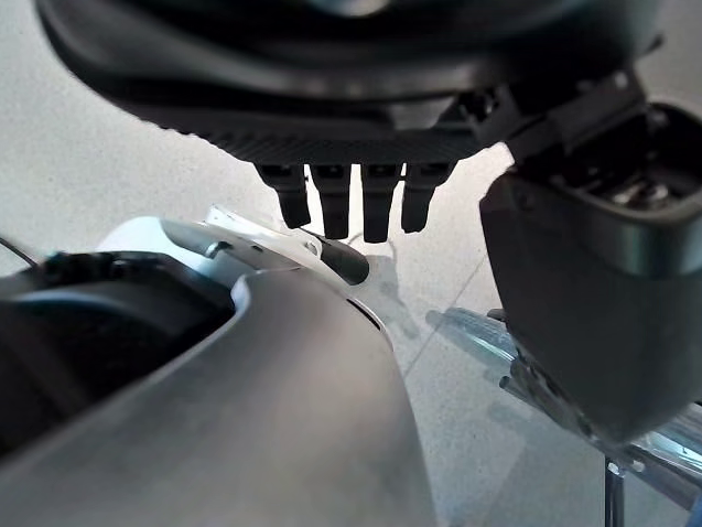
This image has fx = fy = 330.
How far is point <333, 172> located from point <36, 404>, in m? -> About 0.105 meters.
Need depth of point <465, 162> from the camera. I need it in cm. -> Roughly 60.0 centimeters from the viewpoint.
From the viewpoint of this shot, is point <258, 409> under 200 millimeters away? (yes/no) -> yes
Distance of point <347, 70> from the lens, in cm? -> Around 4.6 centimeters.
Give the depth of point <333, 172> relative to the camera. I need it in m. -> Depth: 0.117 meters.
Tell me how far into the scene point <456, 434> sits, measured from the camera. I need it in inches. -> Approximately 24.3 inches.
